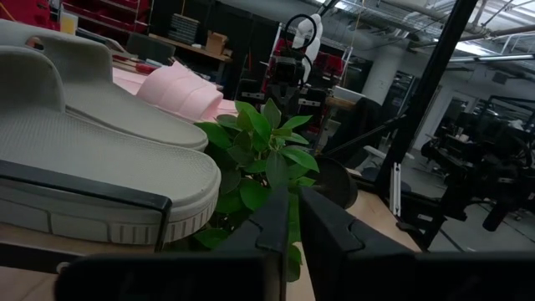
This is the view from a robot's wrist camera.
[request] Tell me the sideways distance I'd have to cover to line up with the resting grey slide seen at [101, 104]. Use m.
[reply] left 0.167 m
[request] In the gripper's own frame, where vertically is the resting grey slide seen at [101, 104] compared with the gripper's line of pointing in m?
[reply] up 0.013 m
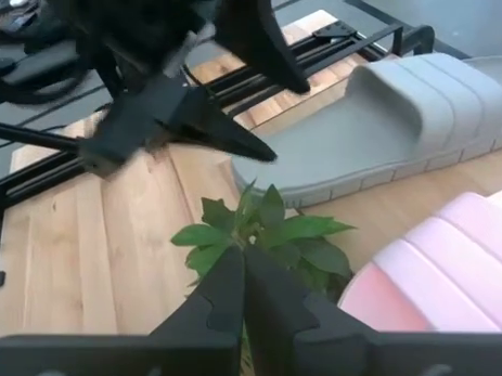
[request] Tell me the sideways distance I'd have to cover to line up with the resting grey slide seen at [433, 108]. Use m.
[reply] right 0.150 m
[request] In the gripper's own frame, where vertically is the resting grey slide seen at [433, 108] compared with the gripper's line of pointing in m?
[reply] up 0.027 m
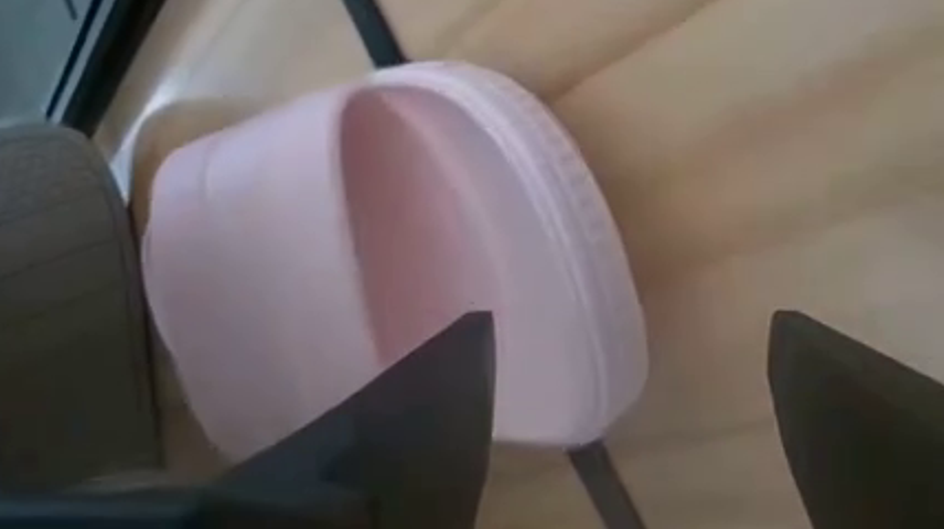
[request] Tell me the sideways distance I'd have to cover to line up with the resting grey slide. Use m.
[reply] left 0.263 m
